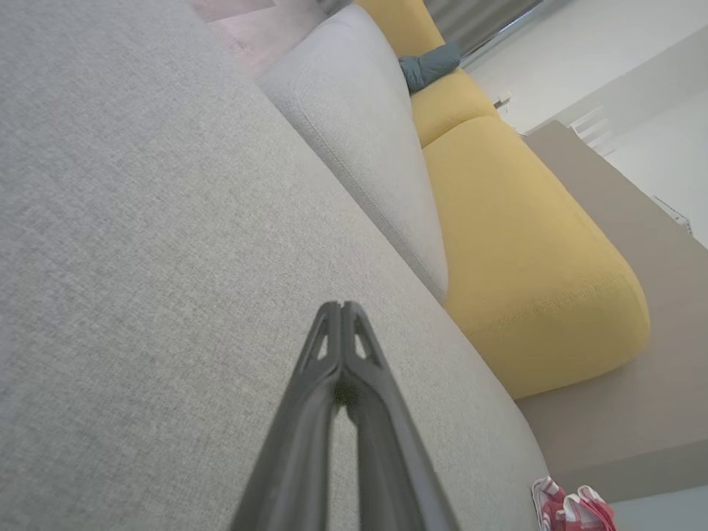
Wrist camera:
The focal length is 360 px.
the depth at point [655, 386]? Somewhere near 30.6 in.
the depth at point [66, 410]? Somewhere near 4.7 in.
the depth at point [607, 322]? Somewhere near 28.5 in.
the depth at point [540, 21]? Somewhere near 110.9 in.
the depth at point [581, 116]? Somewhere near 69.7 in.
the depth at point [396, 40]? Somewhere near 98.5 in.
